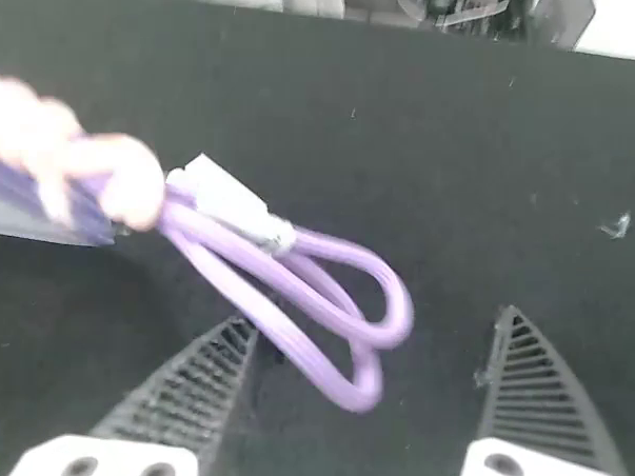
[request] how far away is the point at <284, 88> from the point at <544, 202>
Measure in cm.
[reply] Just about 19.3 cm.
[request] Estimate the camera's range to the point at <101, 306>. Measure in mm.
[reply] It's roughly 273 mm from the lens.
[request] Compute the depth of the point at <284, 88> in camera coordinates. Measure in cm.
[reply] Its depth is about 34.5 cm.
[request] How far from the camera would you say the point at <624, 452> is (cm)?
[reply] Somewhere near 24.4 cm.
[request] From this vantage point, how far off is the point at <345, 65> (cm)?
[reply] 35.6 cm, roughly.
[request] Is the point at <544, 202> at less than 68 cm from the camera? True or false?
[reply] true
